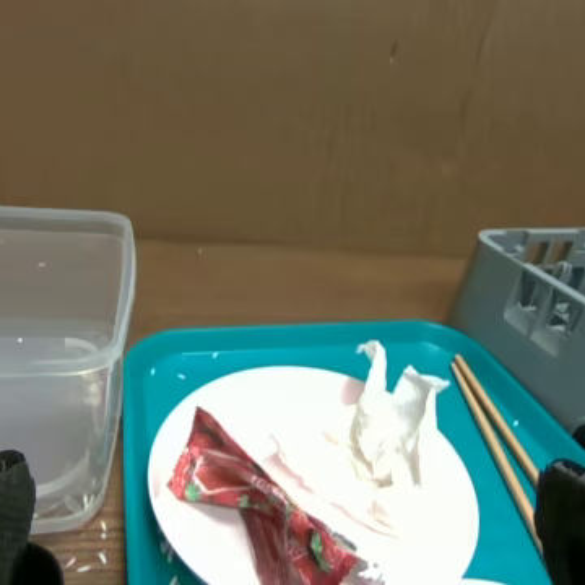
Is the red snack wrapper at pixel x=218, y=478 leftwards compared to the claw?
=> Yes
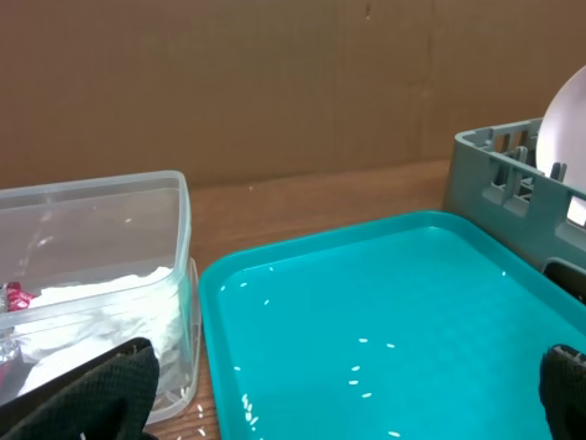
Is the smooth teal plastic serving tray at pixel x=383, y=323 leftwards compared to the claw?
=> No
